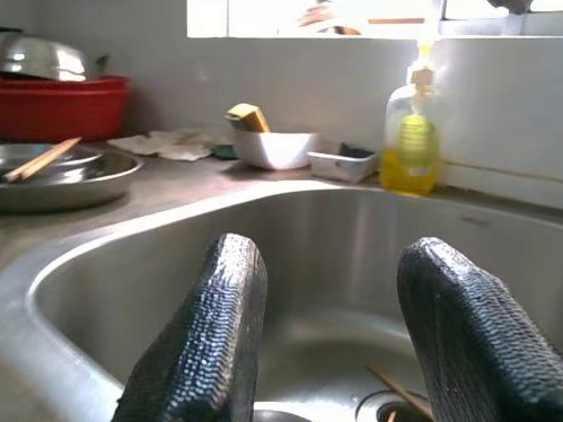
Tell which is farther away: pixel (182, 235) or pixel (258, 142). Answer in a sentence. Between pixel (182, 235) and pixel (258, 142), the more distant from the lens is pixel (258, 142).
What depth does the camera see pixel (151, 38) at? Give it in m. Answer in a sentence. The depth of pixel (151, 38) is 0.898 m.
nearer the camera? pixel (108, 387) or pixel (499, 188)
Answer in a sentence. In the depth comparison of pixel (108, 387) and pixel (499, 188), the closer one is pixel (108, 387).
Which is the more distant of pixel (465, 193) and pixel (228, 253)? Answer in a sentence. Between pixel (465, 193) and pixel (228, 253), the more distant from the lens is pixel (465, 193).
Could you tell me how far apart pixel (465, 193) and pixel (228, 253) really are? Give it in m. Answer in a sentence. Pixel (465, 193) and pixel (228, 253) sit about 0.539 m from each other.
